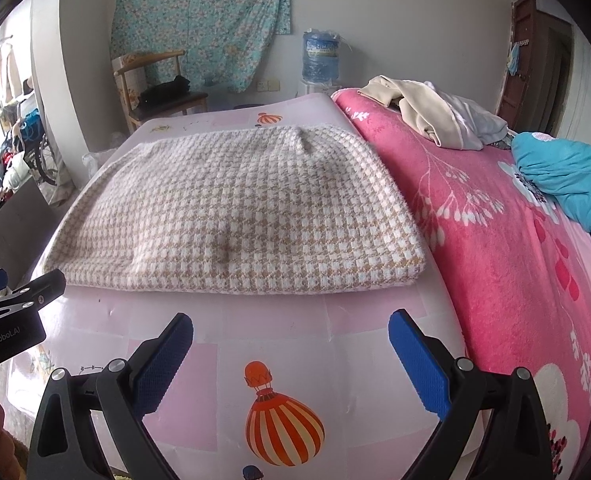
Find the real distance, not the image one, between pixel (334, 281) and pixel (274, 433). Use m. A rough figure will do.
I get 0.14 m.
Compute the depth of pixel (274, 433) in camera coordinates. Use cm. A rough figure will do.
The camera is 15 cm from pixel (274, 433).
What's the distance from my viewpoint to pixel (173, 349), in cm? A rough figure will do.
Its depth is about 9 cm.
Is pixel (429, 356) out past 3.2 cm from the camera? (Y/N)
Y
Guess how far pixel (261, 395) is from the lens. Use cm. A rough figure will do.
Estimated at 17 cm.
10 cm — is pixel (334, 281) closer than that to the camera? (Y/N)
N
